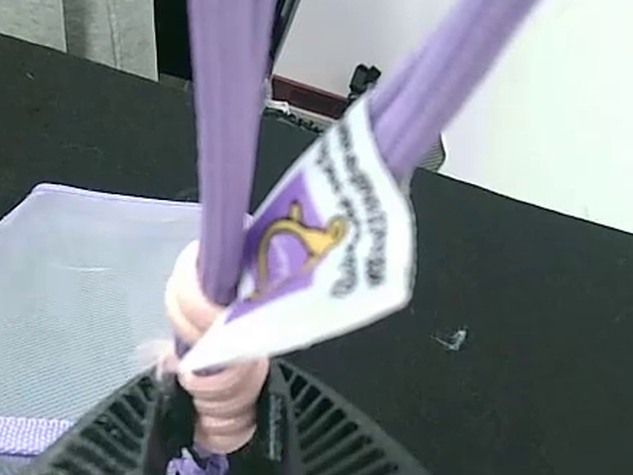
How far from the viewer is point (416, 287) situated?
1.319 feet

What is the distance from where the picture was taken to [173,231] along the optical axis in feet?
1.22

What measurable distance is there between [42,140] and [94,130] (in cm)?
3.4

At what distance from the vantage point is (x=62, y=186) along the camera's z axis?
36.9 centimetres

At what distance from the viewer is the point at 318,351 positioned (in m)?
0.34

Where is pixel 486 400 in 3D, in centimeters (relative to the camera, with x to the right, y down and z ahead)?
(9.1, 8.8, 35.7)

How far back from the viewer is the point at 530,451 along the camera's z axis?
1.124 feet

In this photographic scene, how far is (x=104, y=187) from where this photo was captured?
382mm

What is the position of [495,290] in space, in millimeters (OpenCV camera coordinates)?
(113, 33, 422)

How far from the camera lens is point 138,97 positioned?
45.1 cm

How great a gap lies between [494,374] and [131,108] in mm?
287

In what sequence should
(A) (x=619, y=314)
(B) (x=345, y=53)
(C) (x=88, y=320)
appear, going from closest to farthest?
(C) (x=88, y=320) < (A) (x=619, y=314) < (B) (x=345, y=53)

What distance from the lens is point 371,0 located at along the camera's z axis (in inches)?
65.80

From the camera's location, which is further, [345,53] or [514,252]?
[345,53]

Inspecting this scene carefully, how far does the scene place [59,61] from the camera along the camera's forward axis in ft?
1.49

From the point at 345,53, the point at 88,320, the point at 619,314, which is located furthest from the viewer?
the point at 345,53

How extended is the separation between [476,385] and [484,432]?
29 millimetres

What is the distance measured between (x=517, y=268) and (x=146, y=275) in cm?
24.4

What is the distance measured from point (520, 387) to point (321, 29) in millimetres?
1538

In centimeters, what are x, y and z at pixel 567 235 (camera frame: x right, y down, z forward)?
(18.0, -0.1, 48.6)

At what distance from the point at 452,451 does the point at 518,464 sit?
0.04 m

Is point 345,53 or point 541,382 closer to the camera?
point 541,382
